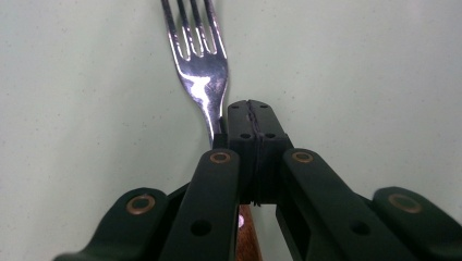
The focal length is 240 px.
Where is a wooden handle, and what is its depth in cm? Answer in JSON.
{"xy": [247, 248], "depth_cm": 9.1}
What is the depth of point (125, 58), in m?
0.114
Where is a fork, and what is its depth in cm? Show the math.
Position in the image: (201, 62)
Edges: (179, 75), (226, 63)
Apparent size = √((226 − 179)² + (75 − 63)²) = 49 px
Real size ≈ 2.4 cm
Depth = focal length × real size ÷ apparent size = 240 × 2.4 ÷ 49 = 11.8 cm
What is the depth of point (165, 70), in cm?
11.4
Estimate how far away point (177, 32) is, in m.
0.115
